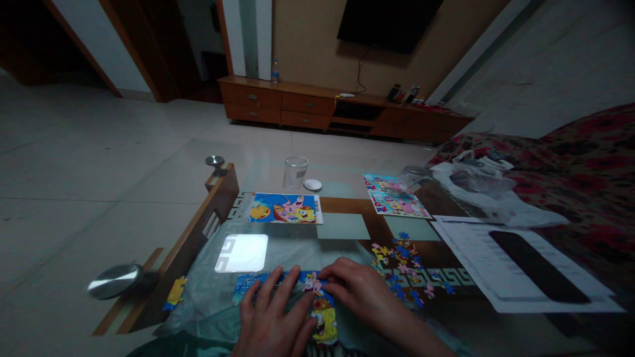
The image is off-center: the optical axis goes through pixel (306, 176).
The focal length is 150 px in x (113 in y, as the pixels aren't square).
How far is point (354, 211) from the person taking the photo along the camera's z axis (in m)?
0.796

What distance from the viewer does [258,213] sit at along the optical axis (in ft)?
1.137

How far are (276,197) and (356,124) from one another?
153.8 cm

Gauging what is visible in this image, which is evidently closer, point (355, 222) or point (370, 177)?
point (355, 222)

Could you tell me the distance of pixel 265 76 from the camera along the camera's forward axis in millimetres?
1419

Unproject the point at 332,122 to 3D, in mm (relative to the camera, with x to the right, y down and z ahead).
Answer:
(248, -693, 1505)

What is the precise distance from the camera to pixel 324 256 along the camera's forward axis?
1.269 ft

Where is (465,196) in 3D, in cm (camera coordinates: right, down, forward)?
(50.3, 8.6, 49.1)

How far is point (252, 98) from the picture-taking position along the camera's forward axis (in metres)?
1.274

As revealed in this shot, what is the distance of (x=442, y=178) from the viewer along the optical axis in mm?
540

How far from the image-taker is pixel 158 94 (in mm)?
1619

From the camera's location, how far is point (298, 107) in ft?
4.460

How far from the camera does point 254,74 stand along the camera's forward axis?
4.639 feet

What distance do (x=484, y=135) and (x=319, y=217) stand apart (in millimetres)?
1139

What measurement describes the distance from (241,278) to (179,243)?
208 millimetres

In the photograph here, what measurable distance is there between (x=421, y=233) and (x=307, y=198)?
0.298m

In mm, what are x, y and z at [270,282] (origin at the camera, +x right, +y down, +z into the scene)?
(-52, 199, 218)

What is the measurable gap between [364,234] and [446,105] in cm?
218.7

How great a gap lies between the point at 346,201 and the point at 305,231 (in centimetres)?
65.4
